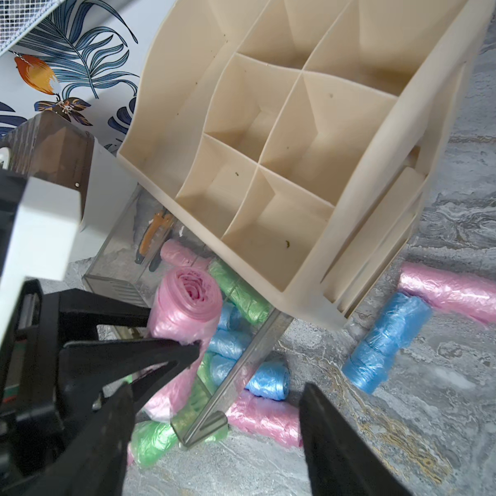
Pushing it toward the image centre, which direction does the pink roll at column 491, row 302 go: right or left?
Answer: left
For an arm entering from the left edge of the camera's view, which of the green roll at column 254, row 307 or the pink roll at column 491, row 302 is first in line?
Answer: the green roll
